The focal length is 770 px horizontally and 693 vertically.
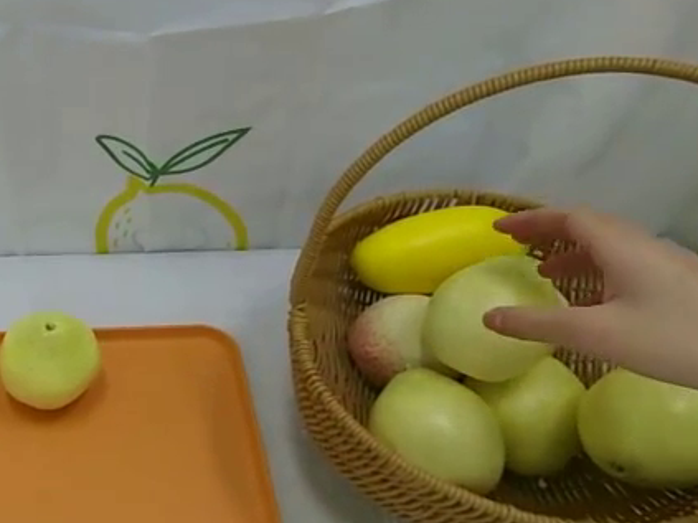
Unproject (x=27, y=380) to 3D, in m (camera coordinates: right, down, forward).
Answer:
(-0.207, 0.090, 0.485)

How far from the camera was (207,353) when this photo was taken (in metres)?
0.595

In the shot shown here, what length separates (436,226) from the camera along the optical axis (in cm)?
60.5

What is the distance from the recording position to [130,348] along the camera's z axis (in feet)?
1.922

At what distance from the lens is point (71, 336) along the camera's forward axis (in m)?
0.491

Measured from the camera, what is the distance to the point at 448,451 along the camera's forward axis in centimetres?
49.1

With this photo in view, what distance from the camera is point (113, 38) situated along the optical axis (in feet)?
1.572

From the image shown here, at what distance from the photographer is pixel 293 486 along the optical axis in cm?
53.8

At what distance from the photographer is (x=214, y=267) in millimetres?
645

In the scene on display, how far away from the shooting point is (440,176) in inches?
27.18

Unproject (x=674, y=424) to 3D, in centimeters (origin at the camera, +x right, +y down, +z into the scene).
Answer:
(16.0, 9.5, 49.2)

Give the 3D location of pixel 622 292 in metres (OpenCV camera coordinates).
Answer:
(0.114, 0.015, 0.408)
